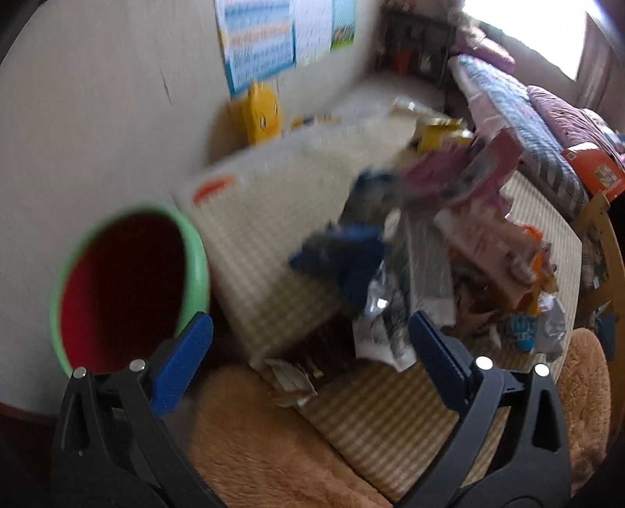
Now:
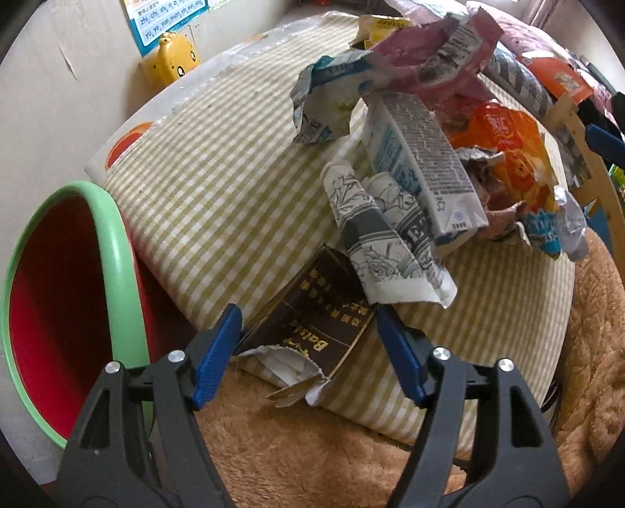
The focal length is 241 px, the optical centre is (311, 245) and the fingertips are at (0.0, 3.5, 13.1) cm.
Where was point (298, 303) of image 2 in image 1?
[310, 345]
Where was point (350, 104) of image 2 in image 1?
[384, 210]
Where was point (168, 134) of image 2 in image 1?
[247, 194]
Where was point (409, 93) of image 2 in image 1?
[432, 209]
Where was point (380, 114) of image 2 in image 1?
[404, 225]
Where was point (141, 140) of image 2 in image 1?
[226, 192]
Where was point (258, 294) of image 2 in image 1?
[286, 332]
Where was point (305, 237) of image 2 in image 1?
[329, 304]
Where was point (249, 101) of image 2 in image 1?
[314, 184]
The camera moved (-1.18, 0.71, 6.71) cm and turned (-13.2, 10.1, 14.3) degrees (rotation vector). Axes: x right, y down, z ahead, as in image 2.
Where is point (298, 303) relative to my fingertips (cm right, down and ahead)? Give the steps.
In image 1: (310, 345)
Lens distortion: too large to triangulate
Depth by eye: about 11.5 cm
Right of the camera = (x - centre x) * depth / focal length = (298 - 311) * 11.5 / 241 = -0.6 cm
Down from the camera = (y - centre y) * depth / focal length = (303 - 245) * 11.5 / 241 = 2.8 cm
Offset = (right, down, depth) - fingertips = (-0.6, 2.8, 11.5) - (0.0, 3.5, 13.1) = (-0.6, -0.7, -1.6) cm
Between the fingers? maybe
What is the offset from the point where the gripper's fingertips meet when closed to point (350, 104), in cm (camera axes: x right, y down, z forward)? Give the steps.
In image 1: (384, 210)
Lens distortion: too large to triangulate
Depth by eye: about 14.4 cm
Right of the camera: about 2.7 cm
Down from the camera: about -9.7 cm
Offset = (right, down, depth) - fingertips = (2.7, -9.7, 14.4) - (0.0, 3.5, 13.1) = (2.7, -13.2, 1.3) cm
Between the fingers? no
